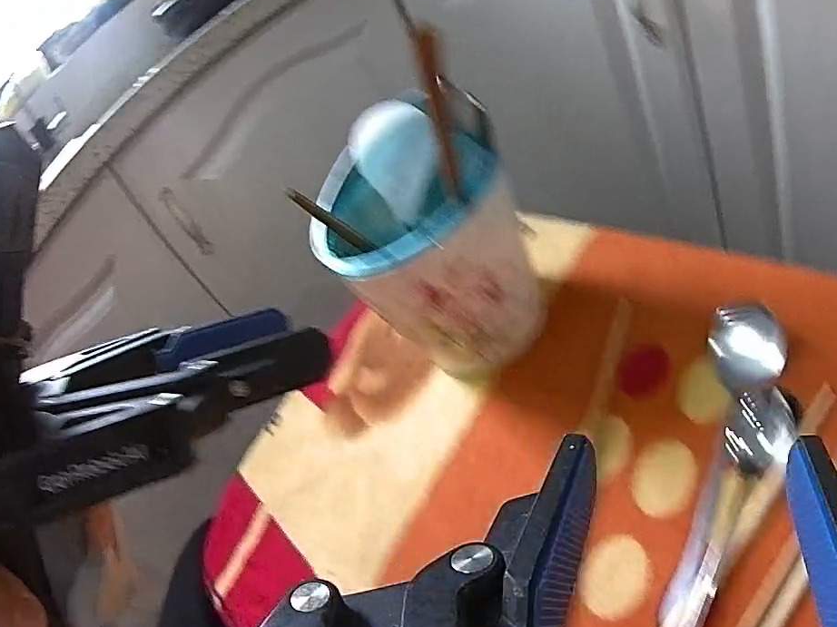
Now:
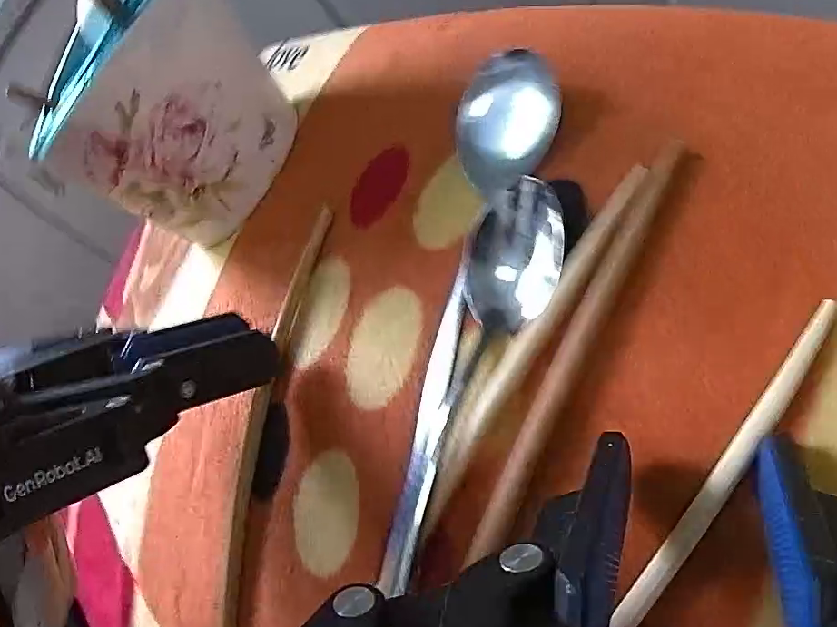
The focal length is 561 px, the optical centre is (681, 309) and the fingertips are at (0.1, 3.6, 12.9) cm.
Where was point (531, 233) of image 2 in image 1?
[775, 424]
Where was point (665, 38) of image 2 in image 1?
out of view
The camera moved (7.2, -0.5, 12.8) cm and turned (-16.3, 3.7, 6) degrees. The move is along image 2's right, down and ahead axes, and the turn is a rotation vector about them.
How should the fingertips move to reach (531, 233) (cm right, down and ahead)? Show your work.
In image 1: (775, 424)
Lens distortion: small
Corrected for the turn = (775, 424) rotated by (16.3, -3.7, -6) degrees = (740, 254)
Parallax in x = 740 − 531 = 209 px
Pixels from centre = 740 − 681 = 59 px
Depth = (focal length × move right − pixels from centre × move ahead) / parallax = (561 × 7.2 − 59 × 12.8) / 209 = (4039.2 − 755.2) / 209 = 3284 / 209 = 15.7 cm
Right of the camera = (x − centre x) × depth / focal length = (531 − 681) × 15.7 / 561 = -4.2 cm
Down from the camera = (y − centre y) × depth / focal length = (233 − 309) × 15.7 / 561 = -2.1 cm
From the fingertips = (right, down, depth) − fingertips = (-4.2, -2.1, 15.7) − (0.1, 3.6, 12.9) = (-4.3, -5.7, 2.8) cm
If I closed now, would that point be between the fingertips? no
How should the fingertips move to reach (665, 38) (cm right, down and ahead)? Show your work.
In image 1: out of view, so can't triangulate
Depth by eye ≈ 18.6 cm
Right of the camera ≈ -0.6 cm
Down from the camera ≈ -9.8 cm
From the fingertips = (right, down, depth) − fingertips = (-0.6, -9.8, 18.6) − (0.1, 3.6, 12.9) = (-0.7, -13.4, 5.7) cm
If I closed now, would that point be between the fingertips? no
